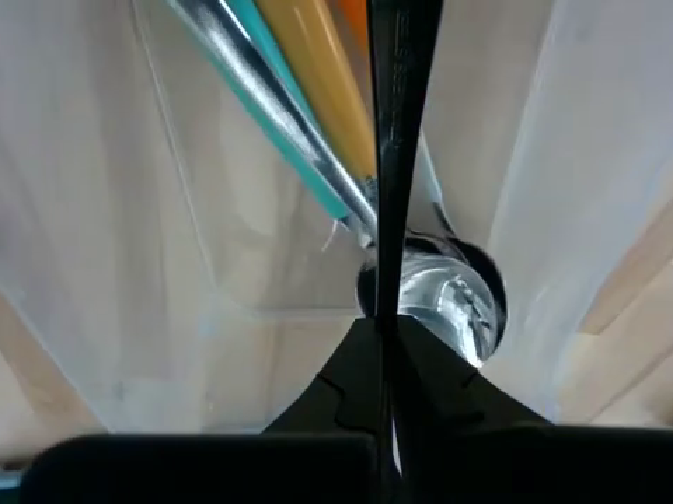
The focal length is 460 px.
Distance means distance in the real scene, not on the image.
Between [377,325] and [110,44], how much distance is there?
114 millimetres

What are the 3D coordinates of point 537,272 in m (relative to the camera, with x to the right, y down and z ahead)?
(0.090, 0.009, 0.203)

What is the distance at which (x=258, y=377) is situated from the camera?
0.839 feet

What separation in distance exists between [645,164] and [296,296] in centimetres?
14.9

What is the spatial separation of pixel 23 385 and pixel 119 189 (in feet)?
0.548

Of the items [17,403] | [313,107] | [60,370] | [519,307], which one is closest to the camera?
[313,107]

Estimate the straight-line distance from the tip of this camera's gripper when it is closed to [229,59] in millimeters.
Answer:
90

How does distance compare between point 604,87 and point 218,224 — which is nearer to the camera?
point 604,87

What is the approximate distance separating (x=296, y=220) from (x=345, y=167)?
3.5cm

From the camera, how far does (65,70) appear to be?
5.43 inches

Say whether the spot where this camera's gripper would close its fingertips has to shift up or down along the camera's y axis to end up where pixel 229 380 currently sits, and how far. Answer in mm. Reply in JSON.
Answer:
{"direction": "down", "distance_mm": 53}

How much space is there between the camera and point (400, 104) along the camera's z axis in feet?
0.271

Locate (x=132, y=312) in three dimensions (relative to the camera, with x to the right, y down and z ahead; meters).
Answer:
(-0.097, 0.029, 0.215)

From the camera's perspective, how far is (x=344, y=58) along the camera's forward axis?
13.4 centimetres

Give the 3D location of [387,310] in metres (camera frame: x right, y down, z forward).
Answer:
(0.011, 0.013, 0.099)

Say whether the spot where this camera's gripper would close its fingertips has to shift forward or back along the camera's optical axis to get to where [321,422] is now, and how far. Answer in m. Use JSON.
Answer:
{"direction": "back", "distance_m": 0.050}

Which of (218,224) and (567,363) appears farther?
(567,363)

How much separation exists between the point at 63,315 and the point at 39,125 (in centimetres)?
10.3

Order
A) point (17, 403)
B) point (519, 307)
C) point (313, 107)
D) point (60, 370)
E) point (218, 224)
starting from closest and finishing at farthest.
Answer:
point (313, 107), point (218, 224), point (519, 307), point (60, 370), point (17, 403)

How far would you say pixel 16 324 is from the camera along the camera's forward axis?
22.0 cm

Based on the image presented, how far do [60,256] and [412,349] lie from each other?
0.168m

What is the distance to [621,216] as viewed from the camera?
0.183 m

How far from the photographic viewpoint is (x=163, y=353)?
238mm

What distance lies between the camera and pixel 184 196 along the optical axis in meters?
0.171

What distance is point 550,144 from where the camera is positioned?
161 millimetres

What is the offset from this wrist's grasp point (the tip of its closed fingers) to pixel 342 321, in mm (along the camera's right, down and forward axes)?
(-7, 14, 114)
